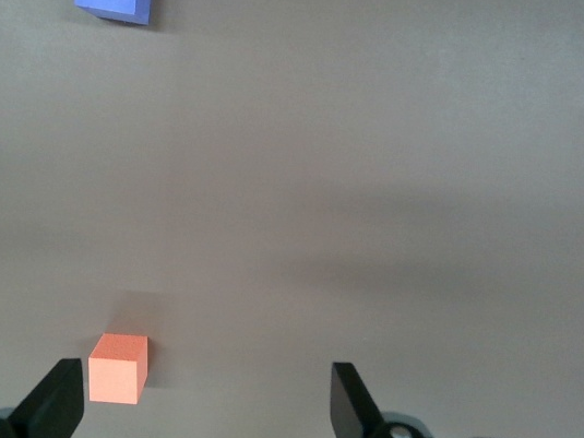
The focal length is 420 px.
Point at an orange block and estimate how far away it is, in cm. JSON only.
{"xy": [118, 362], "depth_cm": 51.6}
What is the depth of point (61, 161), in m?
0.51
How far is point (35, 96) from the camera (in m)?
0.49
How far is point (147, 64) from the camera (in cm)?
47.7
